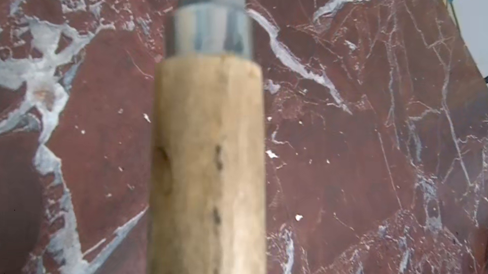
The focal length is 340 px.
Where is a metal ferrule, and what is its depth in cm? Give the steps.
Pixel: (208, 29)
Edges: (167, 28), (250, 31)
Size in the image = √((250 − 167)² + (31 − 28)²) = 83 px
Physical size ≈ 1.5 cm
Distance = focal length × physical size / size in the image = 340 × 1.5 / 83 = 6.1 cm
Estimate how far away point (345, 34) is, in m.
0.286
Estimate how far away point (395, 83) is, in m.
0.312
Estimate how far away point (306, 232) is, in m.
0.214
